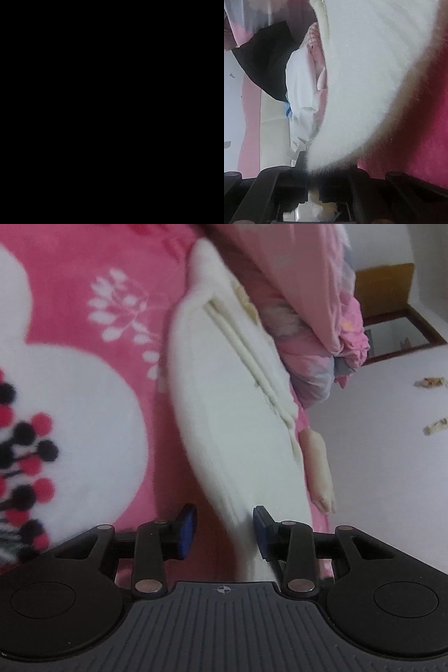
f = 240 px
Q: Say whether the black cloth near (268, 60) is located less than 1000 millimeters from the camera that shot this.
A: Yes.
Q: Compute the depth of the spot at pixel (267, 56) in camera coordinates.
A: Around 700 millimeters.
Q: How much is the distance from the spot at pixel (407, 204) to the black cloth near (268, 60)?
A: Around 706 millimeters.
Q: Which is closest to the camera between the spot at pixel (283, 79) and the spot at pixel (315, 86)?
A: The spot at pixel (315, 86).
Q: What is the distance between the spot at pixel (418, 208) and the spot at pixel (267, 56), measured point to point?
A: Around 705 millimeters.
Q: What's the straight distance from the spot at pixel (236, 77) over to the spot at pixel (315, 86)?
A: Around 1502 millimeters.
Q: Could you estimate how far the spot at pixel (236, 77) is from the camera?
A: Around 1805 millimeters.
